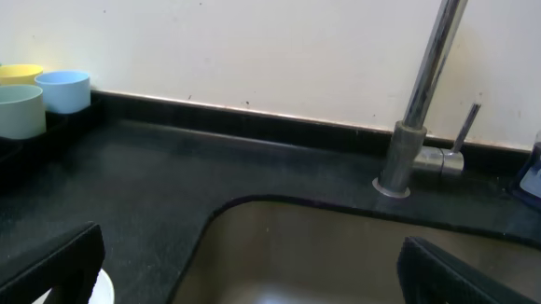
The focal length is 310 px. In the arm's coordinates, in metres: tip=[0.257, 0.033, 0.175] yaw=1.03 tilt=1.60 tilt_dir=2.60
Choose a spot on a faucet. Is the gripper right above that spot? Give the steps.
Faucet: at (410, 156)
Where the gripper would land: below the image
Error right in the image: about 0.204 m
Error up in the image: about 0.268 m
Image right, in the arm's axes = (cos(yaw), sin(yaw)) = (cos(1.03), sin(1.03)) = (0.515, 0.857)
Image up, in the arm's axes = (-sin(yaw), cos(yaw)) = (-0.857, 0.515)
Move = error right * image right + error up * image up = 0.204 * (0.515, 0.857) + 0.268 * (-0.857, 0.515) = (-0.125, 0.313) m
Target = tip + move = (0.257, 0.033) + (-0.125, 0.313) = (0.132, 0.346) m
Distance to move = sqrt((-0.125)^2 + 0.313^2) = 0.337 m
Lined up (within 0.02 m)? 0.337 >= 0.02, so no
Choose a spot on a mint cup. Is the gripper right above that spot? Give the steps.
Mint cup: at (10, 106)
Where the gripper would land: below the image
Error right in the image: about -0.305 m
Error up in the image: about 0.285 m
Image right, in the arm's axes = (cos(yaw), sin(yaw)) = (cos(1.03), sin(1.03)) = (0.515, 0.857)
Image up, in the arm's axes = (-sin(yaw), cos(yaw)) = (-0.857, 0.515)
Move = error right * image right + error up * image up = -0.305 * (0.515, 0.857) + 0.285 * (-0.857, 0.515) = (-0.401, -0.115) m
Target = tip + move = (0.257, 0.033) + (-0.401, -0.115) = (-0.144, -0.082) m
Distance to move = sqrt((-0.401)^2 + (-0.115)^2) = 0.417 m
Lined up (within 0.02 m)? 0.417 >= 0.02, so no
